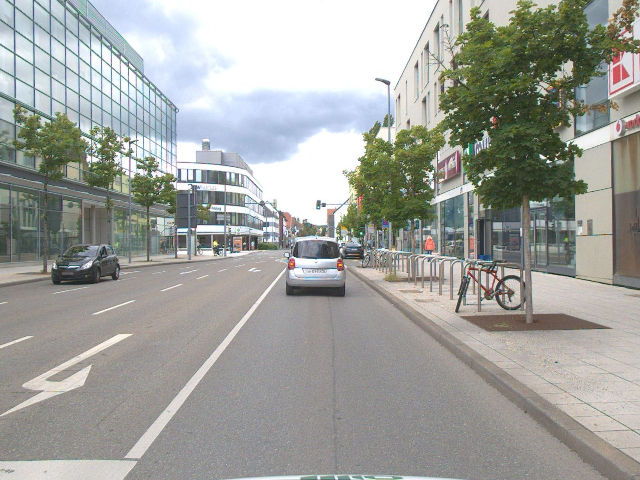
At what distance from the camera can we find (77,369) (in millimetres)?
7839

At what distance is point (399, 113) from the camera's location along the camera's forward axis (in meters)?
65.0

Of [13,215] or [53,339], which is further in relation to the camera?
[13,215]

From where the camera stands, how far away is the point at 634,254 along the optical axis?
55.4 ft

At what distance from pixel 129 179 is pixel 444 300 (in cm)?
3350

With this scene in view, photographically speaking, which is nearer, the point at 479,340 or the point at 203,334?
the point at 479,340

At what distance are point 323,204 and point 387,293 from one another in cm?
5889

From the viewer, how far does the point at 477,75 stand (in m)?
10.5

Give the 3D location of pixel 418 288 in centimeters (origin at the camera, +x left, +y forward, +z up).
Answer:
(-287, 1880, -135)

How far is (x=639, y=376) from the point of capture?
22.1 ft

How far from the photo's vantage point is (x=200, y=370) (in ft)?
24.7

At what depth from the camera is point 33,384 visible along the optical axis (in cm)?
697

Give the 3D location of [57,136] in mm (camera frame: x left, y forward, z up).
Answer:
(12270, 30056, 4588)

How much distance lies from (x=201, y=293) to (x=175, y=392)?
12462 millimetres

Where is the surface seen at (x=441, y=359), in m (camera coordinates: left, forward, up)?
(-1.62, 8.65, -1.52)

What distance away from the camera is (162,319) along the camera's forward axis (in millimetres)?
12593

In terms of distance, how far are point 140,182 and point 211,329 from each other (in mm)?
38455

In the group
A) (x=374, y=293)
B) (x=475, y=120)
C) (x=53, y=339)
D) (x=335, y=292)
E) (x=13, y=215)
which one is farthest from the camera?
(x=13, y=215)

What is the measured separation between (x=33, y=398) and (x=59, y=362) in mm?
2052

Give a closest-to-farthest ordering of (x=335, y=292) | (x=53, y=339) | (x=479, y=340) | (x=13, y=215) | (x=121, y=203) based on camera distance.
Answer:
(x=479, y=340), (x=53, y=339), (x=335, y=292), (x=13, y=215), (x=121, y=203)

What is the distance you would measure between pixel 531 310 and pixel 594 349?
14.1 ft

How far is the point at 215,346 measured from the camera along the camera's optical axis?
9351 mm

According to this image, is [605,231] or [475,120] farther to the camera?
[605,231]
